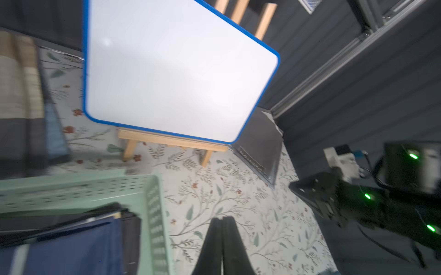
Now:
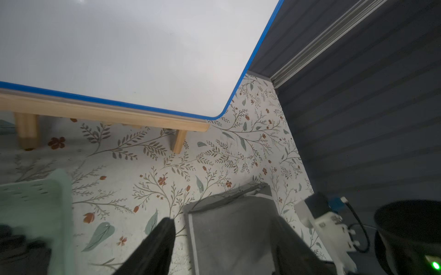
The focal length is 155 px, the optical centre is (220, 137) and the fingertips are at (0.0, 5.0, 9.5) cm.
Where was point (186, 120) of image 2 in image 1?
[214, 144]
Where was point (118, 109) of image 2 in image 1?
[179, 138]
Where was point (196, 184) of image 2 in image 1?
[217, 189]
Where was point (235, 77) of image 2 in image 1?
[245, 114]
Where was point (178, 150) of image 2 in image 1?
[204, 165]
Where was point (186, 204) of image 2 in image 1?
[210, 202]
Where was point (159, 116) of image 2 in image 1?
[199, 141]
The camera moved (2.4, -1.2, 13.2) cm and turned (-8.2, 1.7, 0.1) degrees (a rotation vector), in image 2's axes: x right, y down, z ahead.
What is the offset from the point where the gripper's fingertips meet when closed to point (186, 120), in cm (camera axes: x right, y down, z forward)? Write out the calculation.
In image 1: (214, 144)
Lens distortion: small
Without the rotation = (214, 144) rotated by (8.2, -1.7, -0.1) degrees = (209, 122)
Parallax in x = 209 − 186 = 23 px
Pixels from centre = 209 − 220 = -11 px
Depth = (focal length × move right − pixels from centre × move ahead) ÷ parallax = (155 × 2.4 − (-11) × 13.2) ÷ 23 = (372 − (-145.2)) ÷ 23 = 517.2 ÷ 23 = 22.5 cm
Right of the camera ≈ -4.9 cm
Down from the camera ≈ -2.3 cm
Offset = (right, down, depth) − fingertips = (-4.9, -2.3, 22.5) − (0.0, 5.0, 9.5) = (-4.9, -7.3, 13.0) cm
Would closing now pinch that exact spot? no
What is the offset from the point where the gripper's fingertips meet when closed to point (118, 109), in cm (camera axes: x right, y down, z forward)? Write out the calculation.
In image 1: (179, 138)
Lens distortion: small
Without the rotation = (179, 138) rotated by (8.2, -1.7, -0.1) degrees = (174, 116)
Parallax in x = 174 − 118 = 56 px
Pixels from centre = 174 − 220 = -46 px
Depth = (focal length × move right − pixels from centre × move ahead) ÷ parallax = (155 × 2.4 − (-46) × 13.2) ÷ 56 = (372 − (-607.2)) ÷ 56 = 979.2 ÷ 56 = 17.5 cm
Right of the camera ≈ -11.5 cm
Down from the camera ≈ -3.0 cm
Offset = (right, down, depth) − fingertips = (-11.5, -3.0, 17.5) − (0.0, 5.0, 9.5) = (-11.5, -8.0, 8.0) cm
Would closing now pinch that exact spot? no
